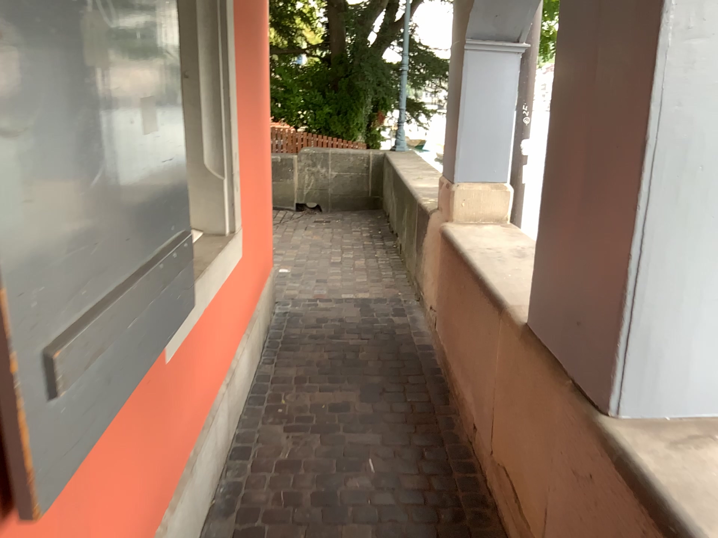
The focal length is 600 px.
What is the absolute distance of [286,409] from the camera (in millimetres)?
2695

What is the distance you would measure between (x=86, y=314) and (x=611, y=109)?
1114mm

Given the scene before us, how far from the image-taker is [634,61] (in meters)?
1.21

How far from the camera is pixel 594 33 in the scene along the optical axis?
4.49 ft

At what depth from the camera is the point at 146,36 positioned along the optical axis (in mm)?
1233

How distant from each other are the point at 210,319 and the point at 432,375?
53.8 inches

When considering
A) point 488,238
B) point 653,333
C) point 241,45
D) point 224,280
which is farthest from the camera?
point 488,238

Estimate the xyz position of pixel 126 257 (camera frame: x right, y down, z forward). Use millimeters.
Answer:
(-419, -21, 1108)

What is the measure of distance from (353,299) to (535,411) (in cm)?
259

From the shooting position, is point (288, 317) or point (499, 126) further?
point (288, 317)

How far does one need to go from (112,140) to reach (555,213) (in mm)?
1121

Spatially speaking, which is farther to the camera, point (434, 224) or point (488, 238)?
point (434, 224)

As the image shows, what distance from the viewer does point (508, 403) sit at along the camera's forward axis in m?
1.94

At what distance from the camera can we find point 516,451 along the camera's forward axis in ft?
6.03

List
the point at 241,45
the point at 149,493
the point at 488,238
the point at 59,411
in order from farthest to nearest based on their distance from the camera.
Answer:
the point at 488,238 > the point at 241,45 > the point at 149,493 > the point at 59,411

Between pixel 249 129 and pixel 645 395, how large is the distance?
2.06 m

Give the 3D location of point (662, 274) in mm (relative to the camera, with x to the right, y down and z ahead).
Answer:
(643, 11, 1249)

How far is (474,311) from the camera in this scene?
2502mm

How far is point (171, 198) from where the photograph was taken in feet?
4.60

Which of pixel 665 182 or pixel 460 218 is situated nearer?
pixel 665 182

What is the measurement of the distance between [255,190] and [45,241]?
85.2 inches

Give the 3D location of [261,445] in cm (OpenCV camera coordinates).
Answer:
(-37, 71, 242)

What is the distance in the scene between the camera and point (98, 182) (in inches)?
38.8
